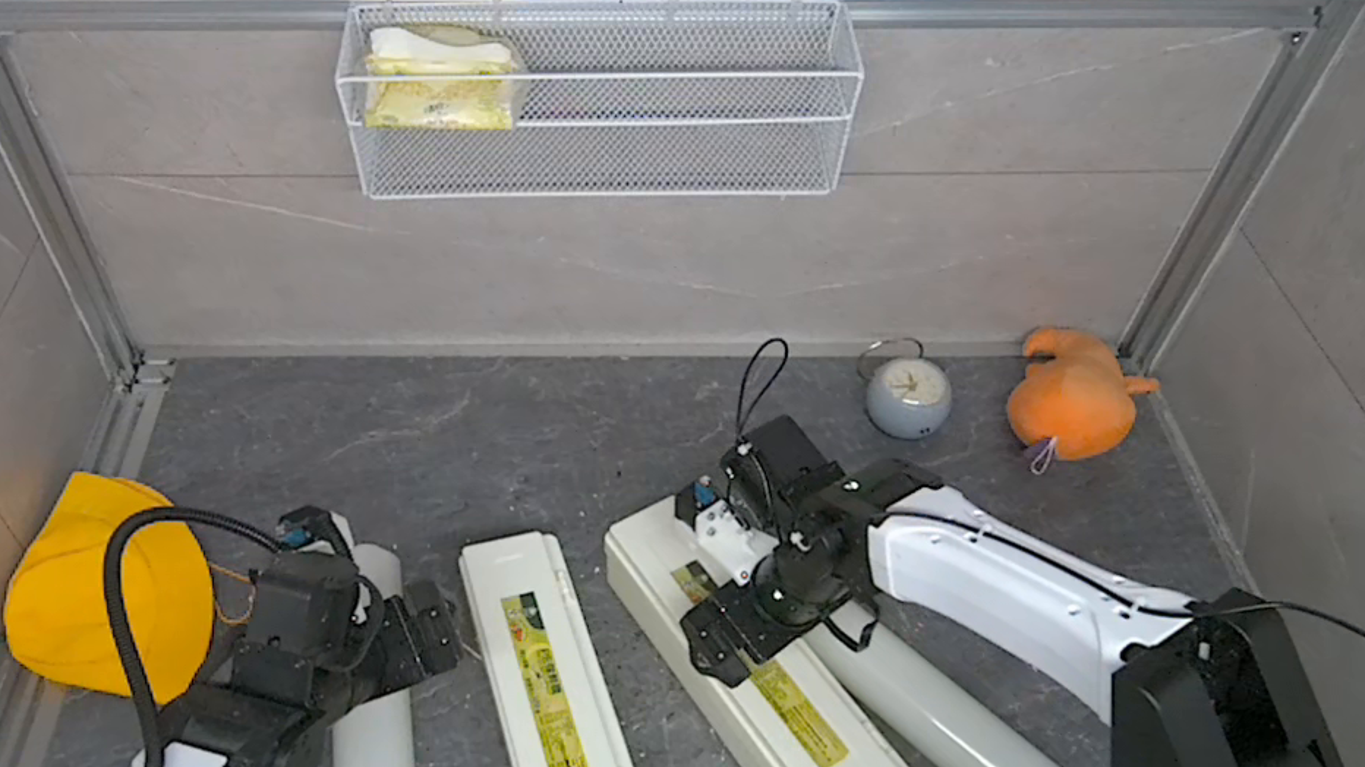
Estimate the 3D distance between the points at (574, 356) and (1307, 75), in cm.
75.3
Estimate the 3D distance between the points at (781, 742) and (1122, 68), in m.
0.702
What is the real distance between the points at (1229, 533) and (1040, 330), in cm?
29.4
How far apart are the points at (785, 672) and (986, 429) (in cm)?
44.4
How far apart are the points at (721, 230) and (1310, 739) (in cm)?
77.3
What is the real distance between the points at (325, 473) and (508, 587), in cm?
29.7
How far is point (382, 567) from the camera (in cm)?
100.4
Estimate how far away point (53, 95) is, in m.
1.014
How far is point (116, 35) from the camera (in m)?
0.967
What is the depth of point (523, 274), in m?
1.175
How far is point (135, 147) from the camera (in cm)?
106.8
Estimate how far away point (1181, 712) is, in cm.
48.3
